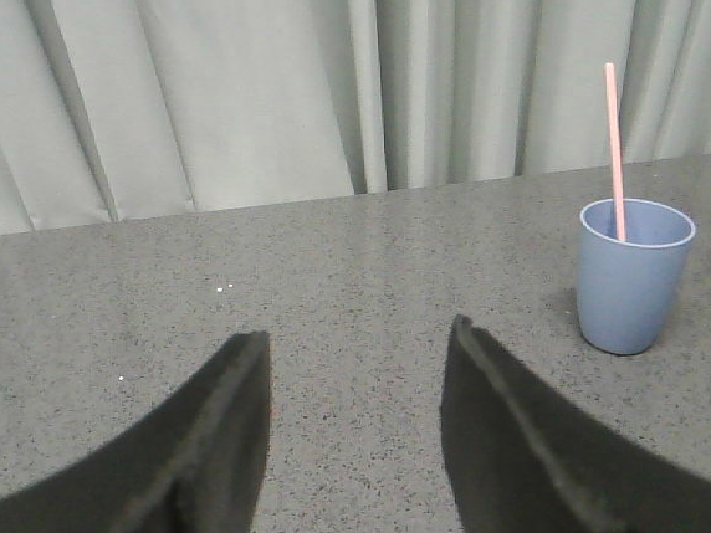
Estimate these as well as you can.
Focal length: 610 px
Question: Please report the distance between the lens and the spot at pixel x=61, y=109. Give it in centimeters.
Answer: about 64.6 cm

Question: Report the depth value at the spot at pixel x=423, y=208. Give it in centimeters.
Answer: about 72.2 cm

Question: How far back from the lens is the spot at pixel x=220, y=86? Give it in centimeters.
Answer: about 67.9 cm

